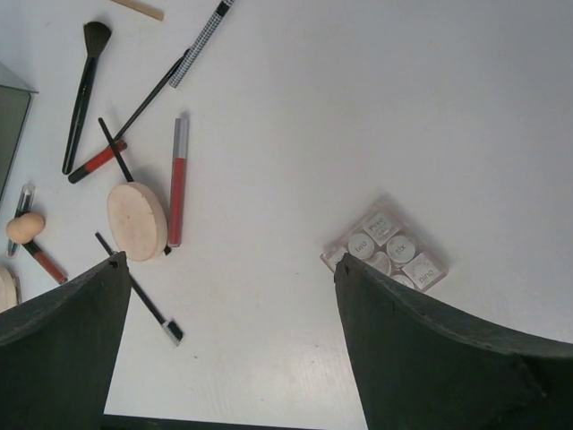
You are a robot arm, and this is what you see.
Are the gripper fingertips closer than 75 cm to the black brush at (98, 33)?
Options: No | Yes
Yes
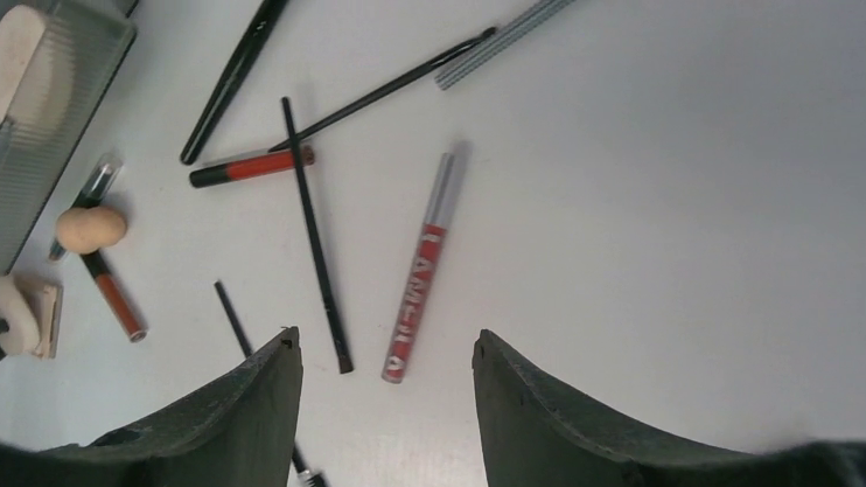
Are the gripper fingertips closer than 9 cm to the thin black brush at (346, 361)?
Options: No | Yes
No
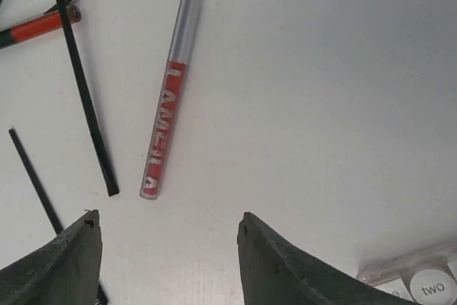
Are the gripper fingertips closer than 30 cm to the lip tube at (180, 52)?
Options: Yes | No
Yes
